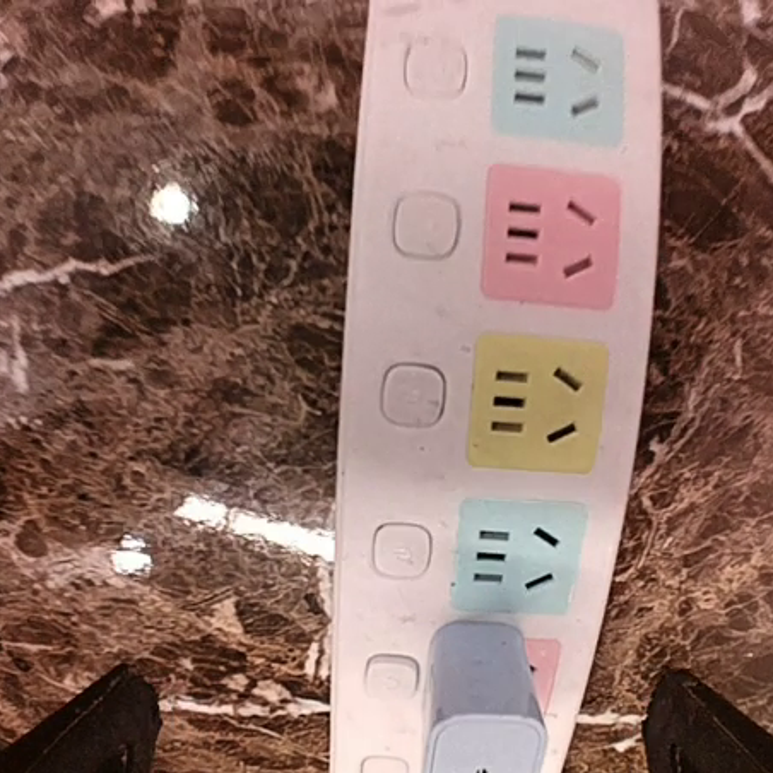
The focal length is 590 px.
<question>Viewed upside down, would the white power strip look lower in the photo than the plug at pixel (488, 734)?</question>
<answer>Yes.</answer>
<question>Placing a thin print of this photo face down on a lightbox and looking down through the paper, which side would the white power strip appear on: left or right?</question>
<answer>Left.</answer>
